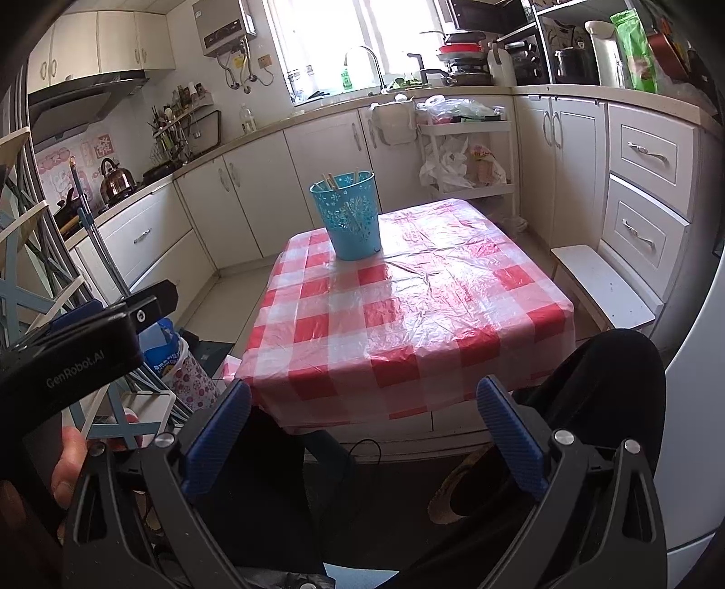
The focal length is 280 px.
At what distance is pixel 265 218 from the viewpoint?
1.44 m

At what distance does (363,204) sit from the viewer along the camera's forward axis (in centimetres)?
50.4

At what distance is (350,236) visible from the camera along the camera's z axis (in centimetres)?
53.8

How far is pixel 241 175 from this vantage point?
1.27 metres

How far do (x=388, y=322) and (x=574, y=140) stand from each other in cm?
92.9

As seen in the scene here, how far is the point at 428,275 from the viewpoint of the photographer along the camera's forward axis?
474 mm

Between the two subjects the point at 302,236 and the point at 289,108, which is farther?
the point at 289,108

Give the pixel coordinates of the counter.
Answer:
(273, 123)

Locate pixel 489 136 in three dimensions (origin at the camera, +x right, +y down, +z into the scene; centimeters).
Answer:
(57.5, -77.1, 102.6)

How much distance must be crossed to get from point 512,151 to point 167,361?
1512 mm

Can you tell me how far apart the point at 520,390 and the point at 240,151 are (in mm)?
1520

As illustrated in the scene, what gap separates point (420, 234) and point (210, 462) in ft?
1.96

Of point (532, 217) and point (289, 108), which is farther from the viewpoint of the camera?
point (289, 108)

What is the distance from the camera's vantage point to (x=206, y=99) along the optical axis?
4.346 ft

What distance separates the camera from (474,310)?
1.234ft

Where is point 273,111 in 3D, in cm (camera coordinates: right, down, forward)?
(-61.3, -128.6, 147.3)

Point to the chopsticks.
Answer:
[330, 181]

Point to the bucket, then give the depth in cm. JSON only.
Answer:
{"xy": [350, 215], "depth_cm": 50.7}

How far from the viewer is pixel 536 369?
1.150ft

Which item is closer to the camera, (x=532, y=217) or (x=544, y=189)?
(x=544, y=189)
